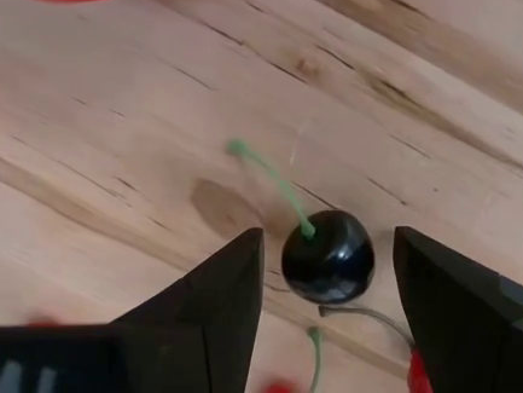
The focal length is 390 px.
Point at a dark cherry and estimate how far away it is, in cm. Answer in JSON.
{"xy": [327, 256], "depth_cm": 10.4}
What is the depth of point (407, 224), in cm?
11.0
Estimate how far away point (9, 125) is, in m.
0.120
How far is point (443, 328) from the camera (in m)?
0.077
